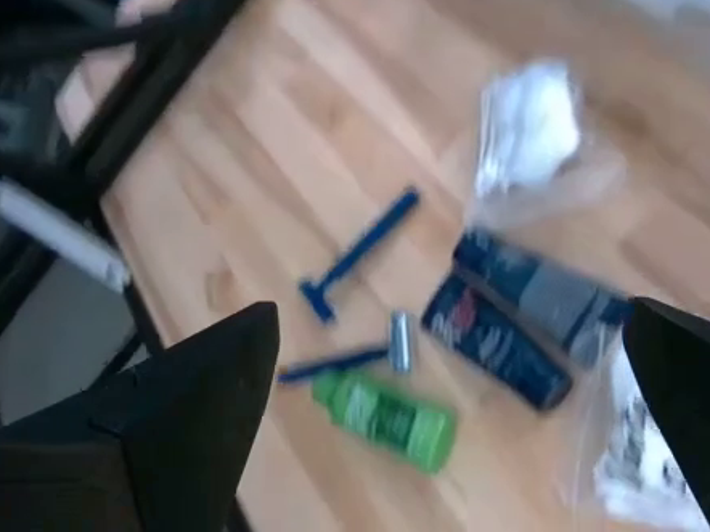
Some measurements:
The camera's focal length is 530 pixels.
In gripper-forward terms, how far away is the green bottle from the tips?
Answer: about 157 mm
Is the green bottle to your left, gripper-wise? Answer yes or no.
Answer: yes
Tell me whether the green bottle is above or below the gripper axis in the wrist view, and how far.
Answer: 154 mm down
